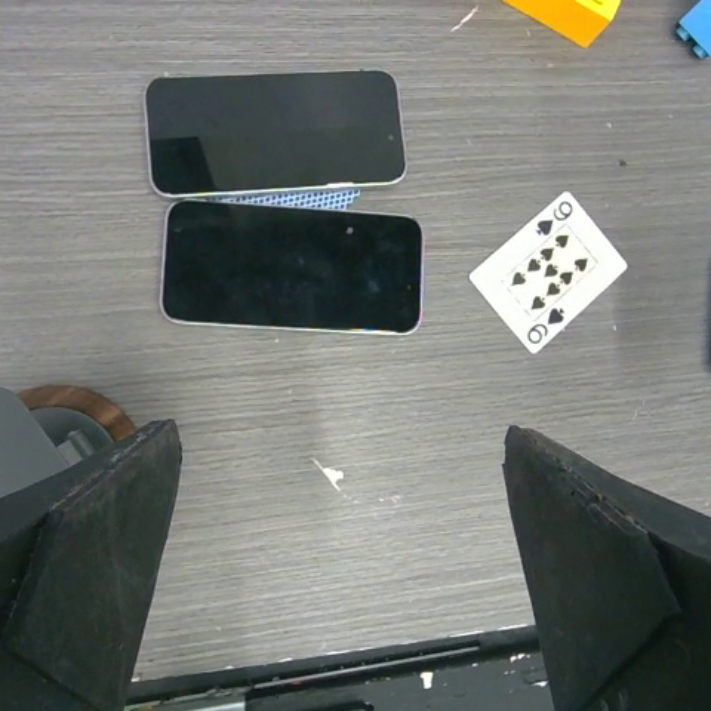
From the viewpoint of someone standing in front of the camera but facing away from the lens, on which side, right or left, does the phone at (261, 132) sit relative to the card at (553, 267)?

Left

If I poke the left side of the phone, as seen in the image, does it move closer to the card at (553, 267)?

Yes

